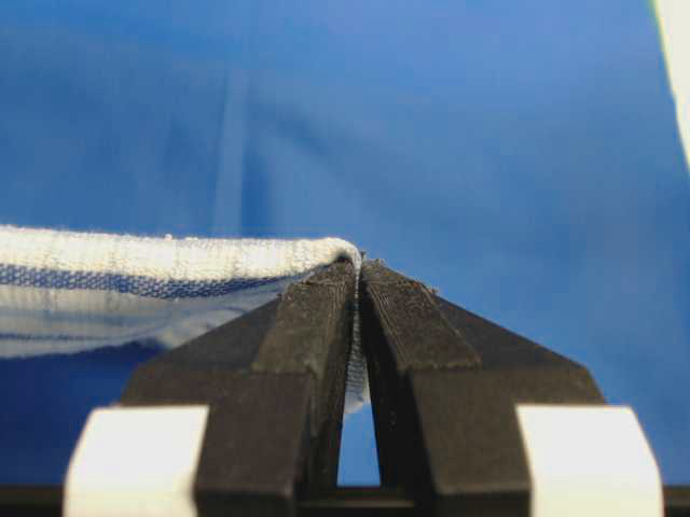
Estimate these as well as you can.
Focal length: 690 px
pixel (628, 209) range from camera = 36.5cm
direct distance pixel (262, 92)–pixel (44, 69) = 9.9cm
pixel (636, 410) camera depth = 31.8cm
